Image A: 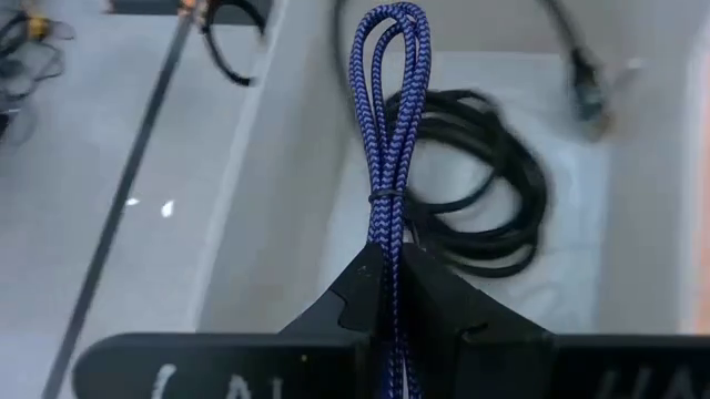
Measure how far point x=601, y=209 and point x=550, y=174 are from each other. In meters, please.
0.025 metres.
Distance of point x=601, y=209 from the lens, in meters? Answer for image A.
0.151 metres.
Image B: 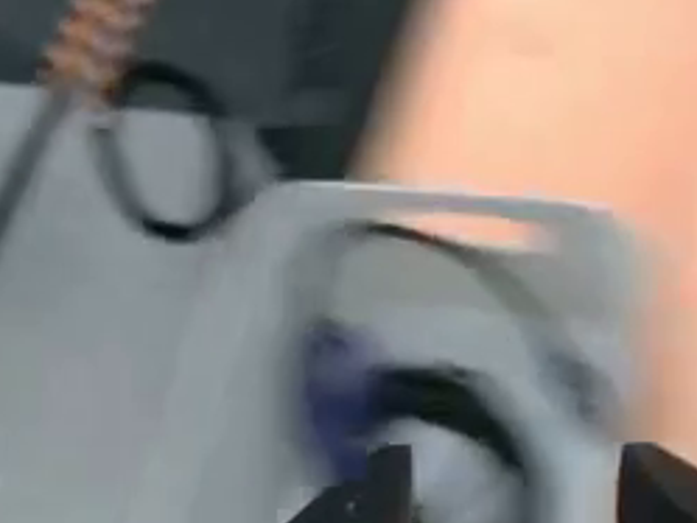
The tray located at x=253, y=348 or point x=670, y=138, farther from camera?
Point x=670, y=138.
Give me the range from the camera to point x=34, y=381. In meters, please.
1.574 metres.
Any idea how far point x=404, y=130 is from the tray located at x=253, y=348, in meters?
0.149 metres.
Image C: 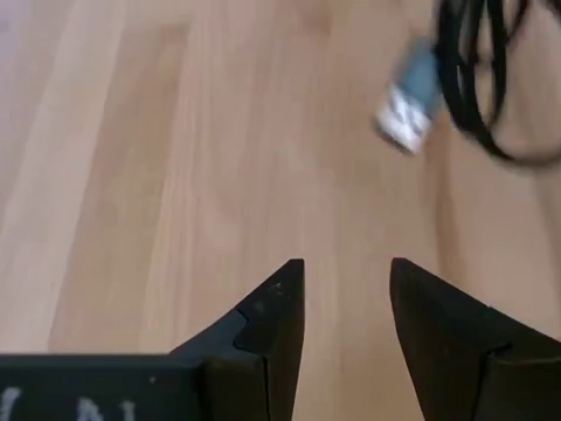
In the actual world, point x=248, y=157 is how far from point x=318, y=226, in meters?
0.056 metres.
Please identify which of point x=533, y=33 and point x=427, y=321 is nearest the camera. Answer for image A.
Point x=427, y=321.
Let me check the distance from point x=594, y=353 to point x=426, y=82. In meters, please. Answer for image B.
0.160 metres.
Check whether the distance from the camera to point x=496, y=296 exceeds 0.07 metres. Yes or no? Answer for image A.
Yes.
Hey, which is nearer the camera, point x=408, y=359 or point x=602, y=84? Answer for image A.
Point x=408, y=359.
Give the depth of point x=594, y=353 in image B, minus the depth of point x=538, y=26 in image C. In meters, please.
0.133 metres.
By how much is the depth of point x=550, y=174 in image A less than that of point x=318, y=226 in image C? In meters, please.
0.026 metres.
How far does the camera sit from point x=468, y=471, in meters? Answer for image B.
0.332 metres.
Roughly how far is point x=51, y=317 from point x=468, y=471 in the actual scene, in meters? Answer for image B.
1.408 metres.
